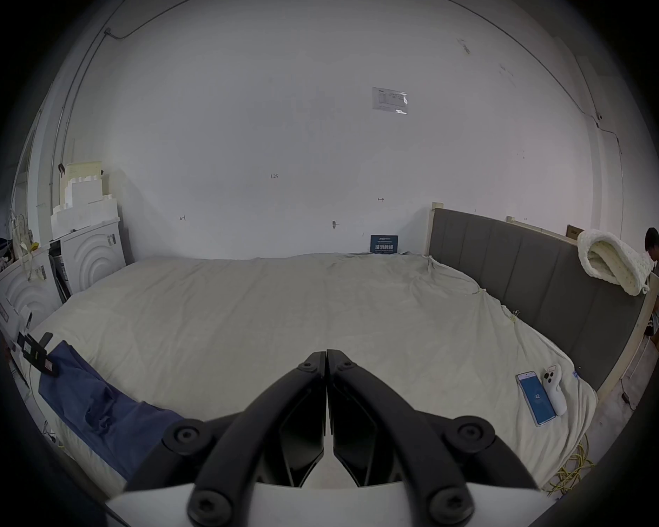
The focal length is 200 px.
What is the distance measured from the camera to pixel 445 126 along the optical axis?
954mm

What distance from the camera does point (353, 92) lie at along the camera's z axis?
0.879 metres

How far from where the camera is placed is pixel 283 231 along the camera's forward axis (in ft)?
3.728

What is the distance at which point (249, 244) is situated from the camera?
3.757 feet

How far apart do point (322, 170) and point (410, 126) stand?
0.620m

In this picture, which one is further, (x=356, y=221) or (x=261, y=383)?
(x=356, y=221)

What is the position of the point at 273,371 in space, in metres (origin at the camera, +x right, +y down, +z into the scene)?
(-0.119, 0.228, 0.375)

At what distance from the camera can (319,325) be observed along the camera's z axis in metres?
0.527

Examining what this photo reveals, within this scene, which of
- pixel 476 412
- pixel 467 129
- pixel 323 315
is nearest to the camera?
pixel 476 412

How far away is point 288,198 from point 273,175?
161mm

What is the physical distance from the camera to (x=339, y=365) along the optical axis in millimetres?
86

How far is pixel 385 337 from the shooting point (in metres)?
0.474

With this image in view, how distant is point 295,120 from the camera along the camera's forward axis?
36.41 inches

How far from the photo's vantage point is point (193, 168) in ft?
3.140

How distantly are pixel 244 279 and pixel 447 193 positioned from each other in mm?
1291

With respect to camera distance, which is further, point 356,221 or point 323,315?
point 356,221

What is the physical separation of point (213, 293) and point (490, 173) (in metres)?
1.847

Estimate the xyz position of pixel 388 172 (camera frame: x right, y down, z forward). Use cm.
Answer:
(34.6, -53.2, 106.1)

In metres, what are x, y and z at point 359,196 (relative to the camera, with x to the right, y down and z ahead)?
(0.173, -0.385, 1.100)

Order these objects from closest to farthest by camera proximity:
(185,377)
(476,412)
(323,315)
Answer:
(476,412) < (185,377) < (323,315)

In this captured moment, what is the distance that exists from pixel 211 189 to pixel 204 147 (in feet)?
0.906

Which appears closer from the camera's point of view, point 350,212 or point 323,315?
point 323,315
